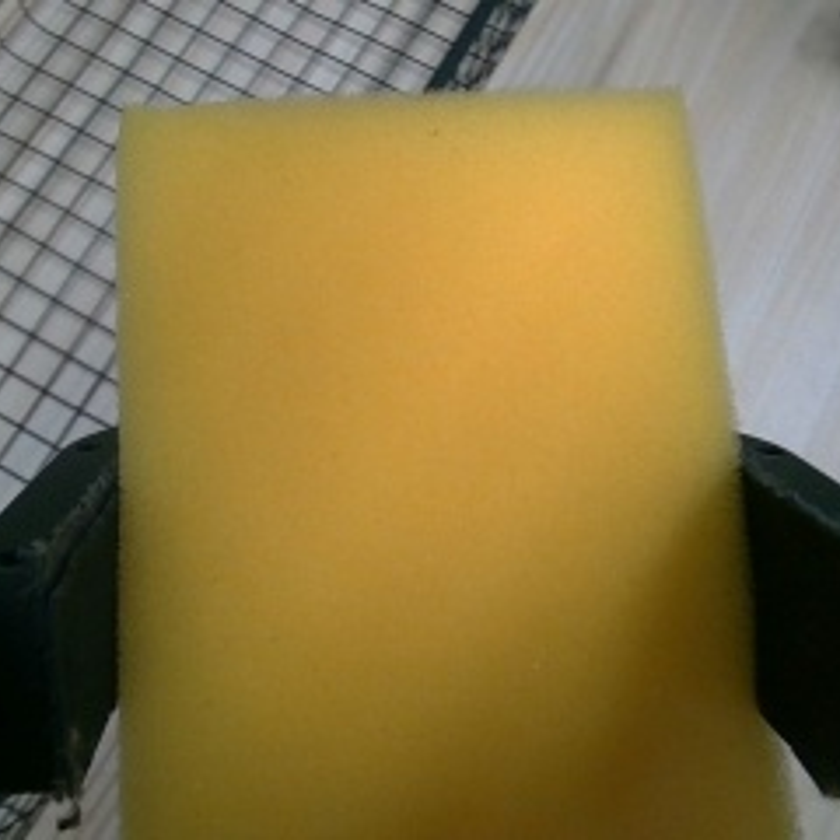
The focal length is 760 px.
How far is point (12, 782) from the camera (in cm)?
6.8
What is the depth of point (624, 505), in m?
0.081
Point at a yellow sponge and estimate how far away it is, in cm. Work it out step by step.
Position in the image: (435, 568)
Endpoints: (124, 471), (733, 466)
Apparent size = sqrt((733 - 124)^2 + (471 - 466)^2) = 609 px
Real size ≈ 6.6 cm
Depth = focal length * real size / apparent size = 760 * 6.6 / 609 = 8.2 cm
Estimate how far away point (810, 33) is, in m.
0.269
